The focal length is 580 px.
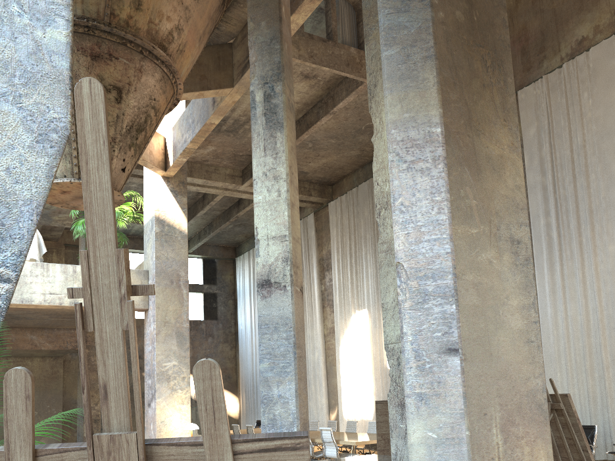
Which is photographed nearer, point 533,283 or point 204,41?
point 533,283

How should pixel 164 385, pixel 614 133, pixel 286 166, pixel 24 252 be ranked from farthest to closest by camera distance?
pixel 614 133
pixel 164 385
pixel 286 166
pixel 24 252

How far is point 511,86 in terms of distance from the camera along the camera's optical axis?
509 centimetres

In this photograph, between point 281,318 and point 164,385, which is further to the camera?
point 164,385

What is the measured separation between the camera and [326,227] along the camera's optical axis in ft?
71.9

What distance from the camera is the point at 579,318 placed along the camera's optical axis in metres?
12.2

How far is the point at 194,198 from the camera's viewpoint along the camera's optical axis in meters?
22.5

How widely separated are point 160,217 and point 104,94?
385 inches

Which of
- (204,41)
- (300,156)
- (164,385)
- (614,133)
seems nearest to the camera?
(204,41)

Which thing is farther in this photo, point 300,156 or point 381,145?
point 300,156

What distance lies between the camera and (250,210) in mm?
24173

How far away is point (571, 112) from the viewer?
42.9 feet

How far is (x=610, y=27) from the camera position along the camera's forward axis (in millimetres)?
12777

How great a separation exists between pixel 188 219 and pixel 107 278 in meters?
23.0

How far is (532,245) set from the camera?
44.8 ft

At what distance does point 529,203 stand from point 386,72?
36.7 feet

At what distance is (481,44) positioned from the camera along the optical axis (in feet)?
16.5

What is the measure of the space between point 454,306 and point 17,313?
41.4 feet

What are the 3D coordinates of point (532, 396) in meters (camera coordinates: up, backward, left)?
(-1.26, -4.29, -1.73)

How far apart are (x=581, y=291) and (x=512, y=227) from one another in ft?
28.3

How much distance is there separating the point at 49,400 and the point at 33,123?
23.7 meters

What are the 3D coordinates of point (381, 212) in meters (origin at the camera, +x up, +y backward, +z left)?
(0.14, -4.73, -0.59)

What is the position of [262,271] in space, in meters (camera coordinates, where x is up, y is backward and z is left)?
(-0.34, -4.86, 0.38)
